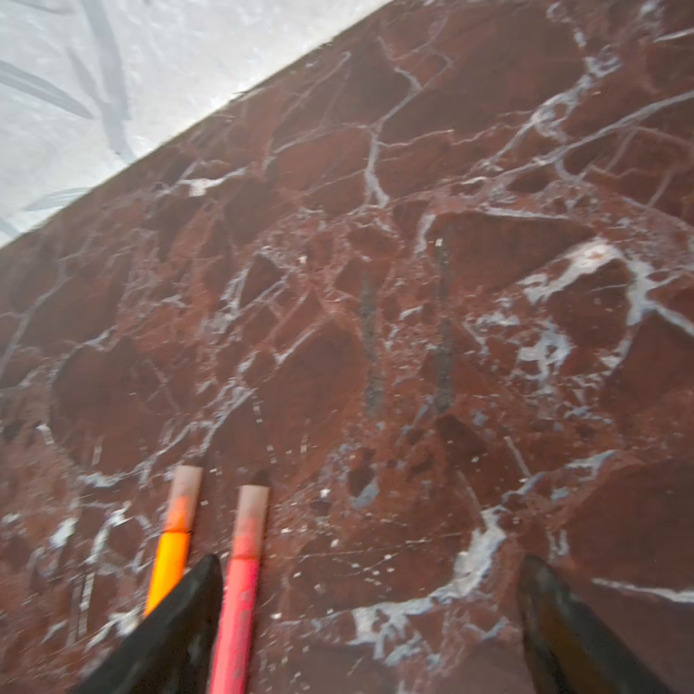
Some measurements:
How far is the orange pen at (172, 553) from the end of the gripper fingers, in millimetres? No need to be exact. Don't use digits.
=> One hundred eighty-four millimetres
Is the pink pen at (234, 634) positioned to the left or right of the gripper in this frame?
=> Left
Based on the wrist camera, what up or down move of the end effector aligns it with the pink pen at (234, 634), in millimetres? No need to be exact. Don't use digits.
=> Down: one hundred twenty millimetres
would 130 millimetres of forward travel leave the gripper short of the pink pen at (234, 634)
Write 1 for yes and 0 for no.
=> 0
